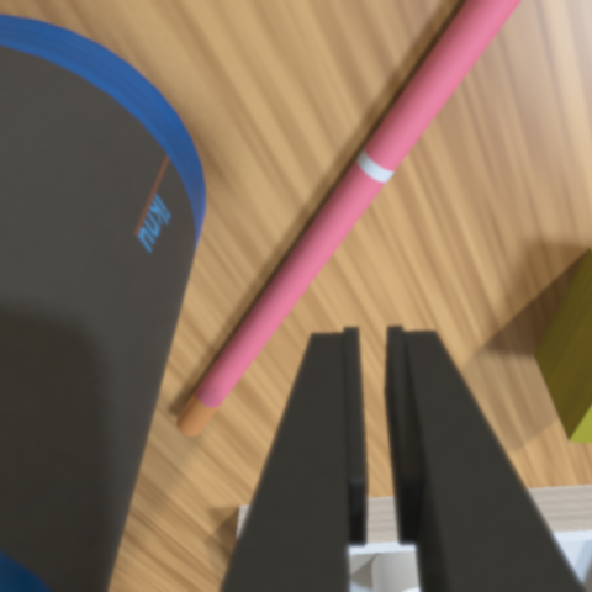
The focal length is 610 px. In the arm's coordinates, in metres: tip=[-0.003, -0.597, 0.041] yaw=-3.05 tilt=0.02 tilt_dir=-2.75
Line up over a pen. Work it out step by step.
Pen: at (352, 197)
Where the gripper would land: (355, 209)
Offset right in the image ~ -0.001 m
Offset up in the image ~ 0.002 m
Image right, in the arm's axes = (cos(yaw), sin(yaw)) = (cos(-3.05), sin(-3.05)) = (-0.996, -0.091)
Image up, in the arm's axes = (-sin(yaw), cos(yaw)) = (0.091, -0.996)
Move = offset right * image right + offset up * image up = -0.001 * (-0.996, -0.091) + 0.002 * (0.091, -0.996) = (0.001, -0.002) m
New position = tip + move = (-0.003, -0.597) + (0.001, -0.002) = (-0.002, -0.599) m
Length of the move = sqrt(0.001**2 + (-0.002)**2) = 0.002 m
Lined up to begin with (within 0.02 m)? 0.002 < 0.02, so yes
